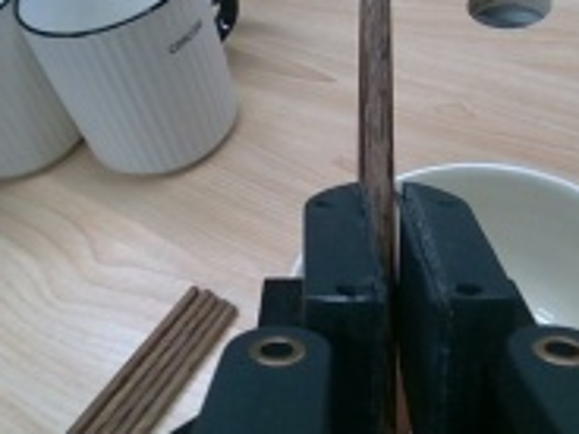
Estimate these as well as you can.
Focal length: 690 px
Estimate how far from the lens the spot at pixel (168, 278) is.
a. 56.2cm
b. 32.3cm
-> b
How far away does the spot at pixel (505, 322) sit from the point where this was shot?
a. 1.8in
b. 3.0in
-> b
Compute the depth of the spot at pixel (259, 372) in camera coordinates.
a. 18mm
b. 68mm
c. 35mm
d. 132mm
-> b
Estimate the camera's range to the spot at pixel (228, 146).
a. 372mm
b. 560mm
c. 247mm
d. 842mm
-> a
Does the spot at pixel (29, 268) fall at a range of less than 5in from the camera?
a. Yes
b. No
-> b
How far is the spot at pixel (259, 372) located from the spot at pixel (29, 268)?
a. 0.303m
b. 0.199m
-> a
